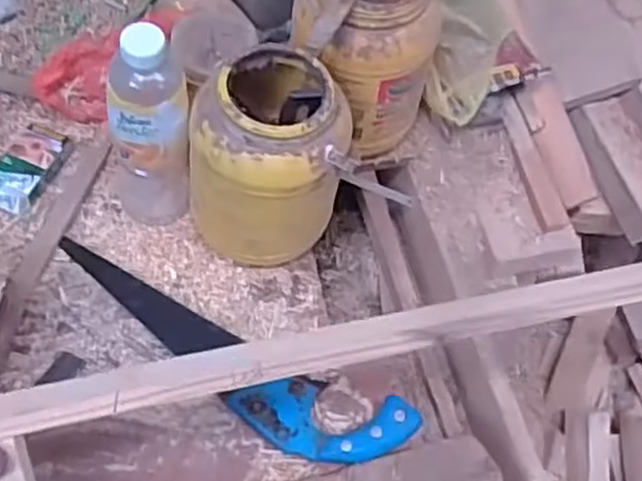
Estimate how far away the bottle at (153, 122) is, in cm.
75.6
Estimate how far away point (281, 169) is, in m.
0.704
